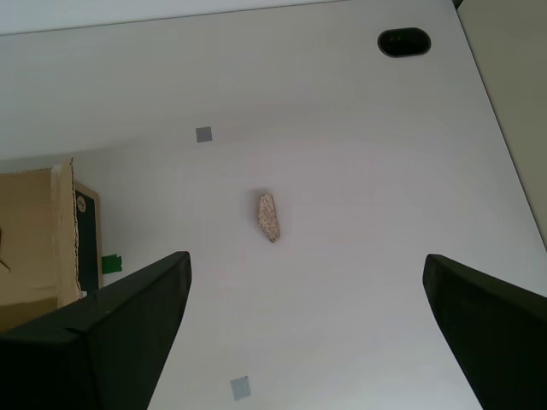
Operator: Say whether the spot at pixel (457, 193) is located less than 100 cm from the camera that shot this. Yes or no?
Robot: Yes
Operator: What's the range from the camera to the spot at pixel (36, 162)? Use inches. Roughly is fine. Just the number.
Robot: 20
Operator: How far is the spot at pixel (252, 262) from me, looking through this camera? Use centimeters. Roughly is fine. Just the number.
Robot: 48
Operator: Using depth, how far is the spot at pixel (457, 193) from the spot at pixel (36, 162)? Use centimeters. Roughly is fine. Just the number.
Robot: 66
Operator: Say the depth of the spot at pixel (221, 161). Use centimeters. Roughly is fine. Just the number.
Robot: 52
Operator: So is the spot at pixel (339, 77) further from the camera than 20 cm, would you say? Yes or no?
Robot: Yes
